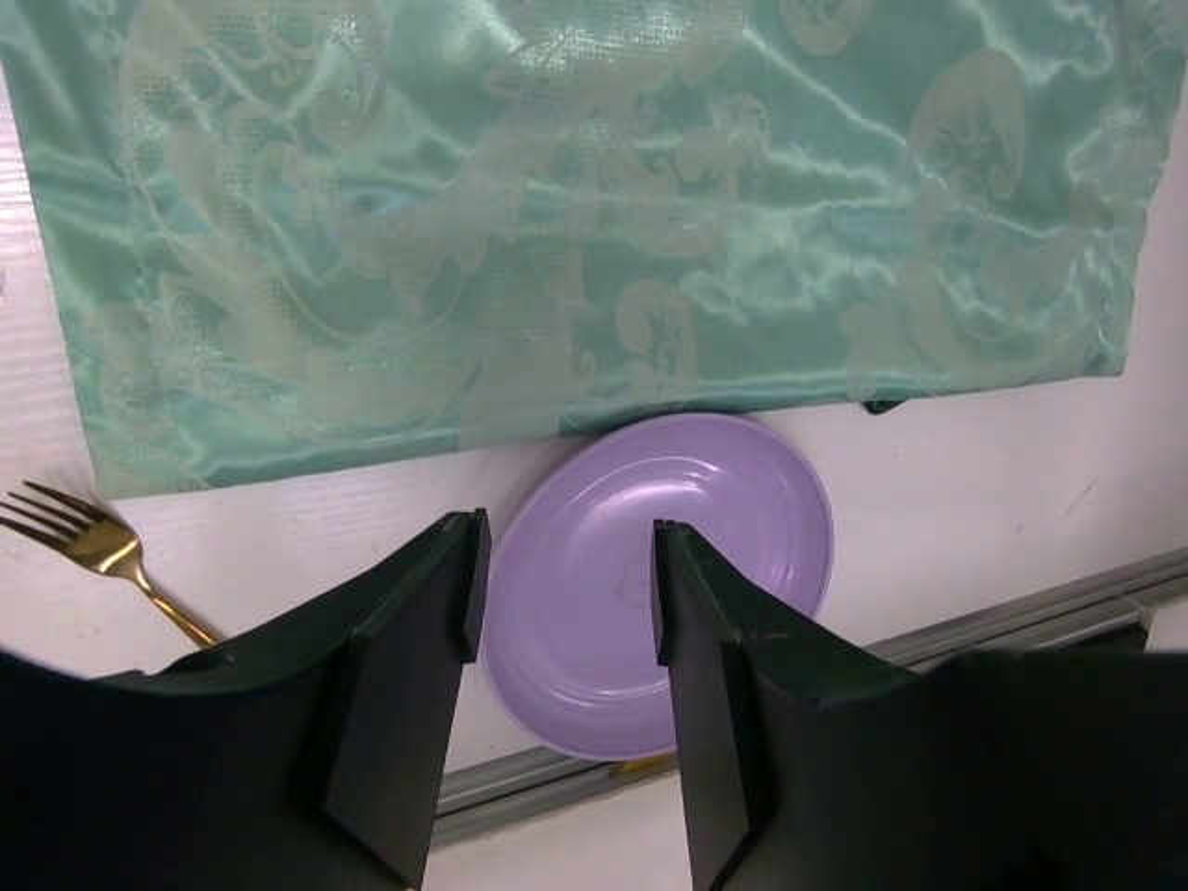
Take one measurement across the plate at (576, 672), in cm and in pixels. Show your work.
True size ≈ 19.3 cm
Opposite edges: (509, 710), (789, 444)
Size in pixels = sqrt((789 - 509)^2 + (710 - 444)^2) = 386 px
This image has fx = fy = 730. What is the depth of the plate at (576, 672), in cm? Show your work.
Distance from the camera = focal length * true size / size in pixels = 730 * 19.3 / 386 = 36.5 cm
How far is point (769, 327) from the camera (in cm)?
35.2
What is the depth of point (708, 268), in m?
0.334
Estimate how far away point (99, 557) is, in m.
0.288
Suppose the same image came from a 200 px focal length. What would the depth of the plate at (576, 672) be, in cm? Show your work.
Distance from the camera = focal length * true size / size in pixels = 200 * 19.3 / 386 = 10.0 cm
